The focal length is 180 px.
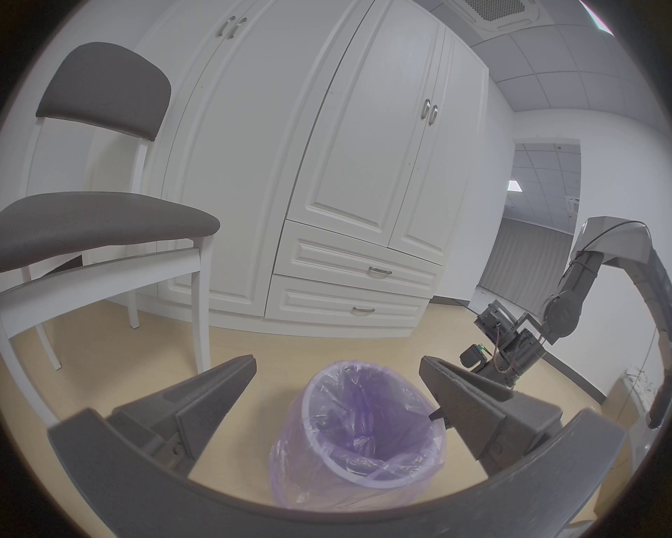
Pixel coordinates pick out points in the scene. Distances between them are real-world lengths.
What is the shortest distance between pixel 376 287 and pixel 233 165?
671 millimetres

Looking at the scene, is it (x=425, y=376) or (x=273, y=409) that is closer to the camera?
(x=425, y=376)

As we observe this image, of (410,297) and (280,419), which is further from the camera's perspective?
(410,297)

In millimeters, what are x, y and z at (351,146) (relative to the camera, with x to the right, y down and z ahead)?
(53, -401, 523)

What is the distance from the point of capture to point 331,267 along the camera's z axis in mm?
651

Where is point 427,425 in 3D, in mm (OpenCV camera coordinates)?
(153, 260, 223)

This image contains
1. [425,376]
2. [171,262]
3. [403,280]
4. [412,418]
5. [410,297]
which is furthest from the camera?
[410,297]

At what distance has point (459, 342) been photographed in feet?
3.498

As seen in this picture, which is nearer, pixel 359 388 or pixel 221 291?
pixel 359 388

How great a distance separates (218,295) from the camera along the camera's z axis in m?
0.561

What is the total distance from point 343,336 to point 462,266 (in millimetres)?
1738

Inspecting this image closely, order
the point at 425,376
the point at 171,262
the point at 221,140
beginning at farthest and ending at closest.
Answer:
the point at 221,140 → the point at 171,262 → the point at 425,376

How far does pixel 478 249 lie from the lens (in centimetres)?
180.8

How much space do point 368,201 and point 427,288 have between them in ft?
1.765

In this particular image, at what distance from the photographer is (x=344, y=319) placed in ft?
2.495

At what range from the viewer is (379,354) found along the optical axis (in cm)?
76.2

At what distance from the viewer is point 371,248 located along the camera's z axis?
0.673 metres

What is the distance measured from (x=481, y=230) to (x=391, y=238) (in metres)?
1.834

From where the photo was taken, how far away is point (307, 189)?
0.534m

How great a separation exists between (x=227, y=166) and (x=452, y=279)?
2.139 meters

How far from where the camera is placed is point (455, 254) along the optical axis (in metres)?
1.678

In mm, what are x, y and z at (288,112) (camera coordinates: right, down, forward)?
(-138, -469, 428)

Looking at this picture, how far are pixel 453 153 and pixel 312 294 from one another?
87.8cm
